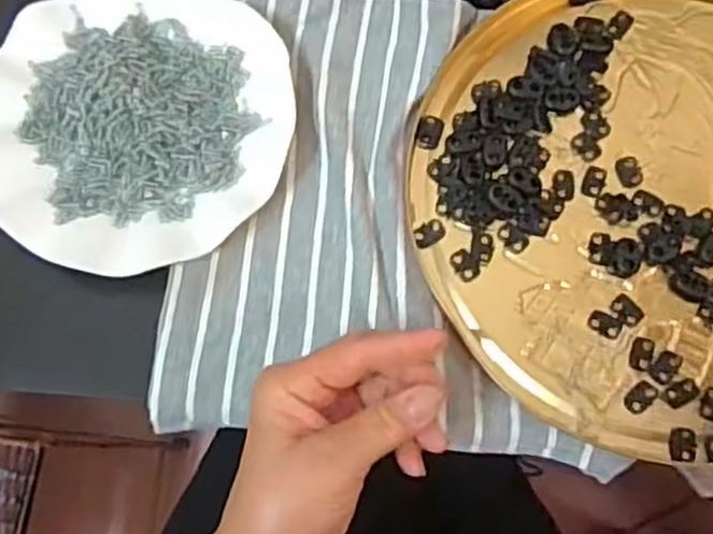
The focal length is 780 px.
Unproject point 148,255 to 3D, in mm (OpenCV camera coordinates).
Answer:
(-116, -7, 434)

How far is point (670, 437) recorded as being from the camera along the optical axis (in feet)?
1.386

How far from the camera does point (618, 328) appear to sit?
437 mm

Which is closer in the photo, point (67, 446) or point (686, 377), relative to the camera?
point (686, 377)

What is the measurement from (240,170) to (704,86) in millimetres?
284

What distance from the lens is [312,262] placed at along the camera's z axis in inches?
17.68

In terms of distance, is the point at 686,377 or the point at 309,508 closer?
the point at 309,508

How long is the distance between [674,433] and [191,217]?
0.290 m

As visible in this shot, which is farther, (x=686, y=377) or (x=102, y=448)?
(x=102, y=448)

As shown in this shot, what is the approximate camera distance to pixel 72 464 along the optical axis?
3.390ft

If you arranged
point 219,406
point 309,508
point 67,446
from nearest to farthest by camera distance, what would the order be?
point 309,508 < point 219,406 < point 67,446

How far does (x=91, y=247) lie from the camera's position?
0.434 m

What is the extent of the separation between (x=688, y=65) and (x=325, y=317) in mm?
271

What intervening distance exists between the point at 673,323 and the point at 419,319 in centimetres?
14.1

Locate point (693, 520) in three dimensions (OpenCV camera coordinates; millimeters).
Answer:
(499, 377, 1167)

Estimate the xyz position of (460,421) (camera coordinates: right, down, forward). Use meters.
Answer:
(0.057, 0.085, 0.428)

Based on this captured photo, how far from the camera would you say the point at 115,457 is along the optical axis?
108.2cm

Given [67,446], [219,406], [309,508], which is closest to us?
[309,508]

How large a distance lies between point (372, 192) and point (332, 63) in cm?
8.8

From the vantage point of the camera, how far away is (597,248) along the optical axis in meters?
0.448

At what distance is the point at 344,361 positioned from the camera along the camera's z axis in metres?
0.360

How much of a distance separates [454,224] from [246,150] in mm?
127

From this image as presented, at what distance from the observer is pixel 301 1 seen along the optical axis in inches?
19.03
